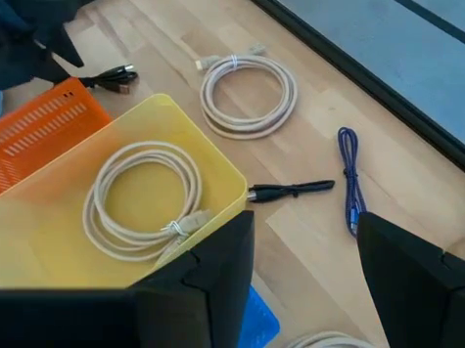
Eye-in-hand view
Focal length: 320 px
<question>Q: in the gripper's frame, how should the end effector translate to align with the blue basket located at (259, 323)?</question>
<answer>31 millimeters left / 204 millimeters down.</answer>
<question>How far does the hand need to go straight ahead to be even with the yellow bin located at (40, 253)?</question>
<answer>230 millimeters.</answer>
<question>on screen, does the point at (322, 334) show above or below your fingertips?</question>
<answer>Below.</answer>
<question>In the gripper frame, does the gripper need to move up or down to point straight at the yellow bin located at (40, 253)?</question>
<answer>Down.</answer>
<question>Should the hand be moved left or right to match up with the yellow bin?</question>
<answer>Left.</answer>
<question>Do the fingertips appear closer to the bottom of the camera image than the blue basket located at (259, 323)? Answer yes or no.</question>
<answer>No.</answer>
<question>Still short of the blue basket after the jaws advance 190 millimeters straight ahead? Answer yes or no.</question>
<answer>No.</answer>
